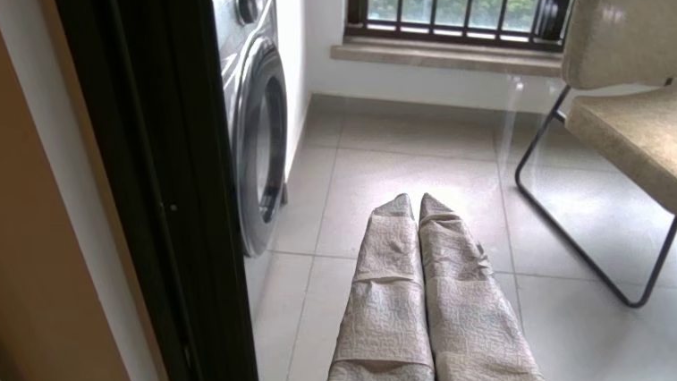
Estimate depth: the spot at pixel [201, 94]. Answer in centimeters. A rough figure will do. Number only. 66
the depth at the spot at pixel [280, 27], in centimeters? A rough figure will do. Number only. 157
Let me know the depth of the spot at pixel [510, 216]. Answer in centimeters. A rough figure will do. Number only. 182
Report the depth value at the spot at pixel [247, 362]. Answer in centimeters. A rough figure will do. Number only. 95
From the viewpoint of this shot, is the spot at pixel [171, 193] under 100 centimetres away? yes
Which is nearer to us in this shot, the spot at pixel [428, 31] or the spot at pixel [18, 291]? spot at pixel [18, 291]
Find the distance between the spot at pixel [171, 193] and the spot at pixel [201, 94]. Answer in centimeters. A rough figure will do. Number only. 15
